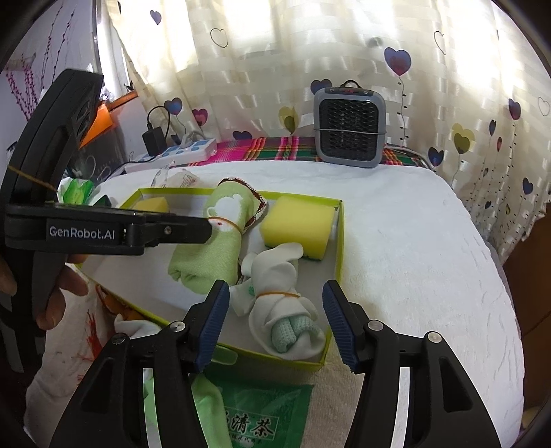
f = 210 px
[INFO] width of the yellow sponge at (303, 221) in scene: 6 cm
[INFO] greater camera distance (the white cloth at (272, 270), the yellow sponge at (303, 221)): the yellow sponge
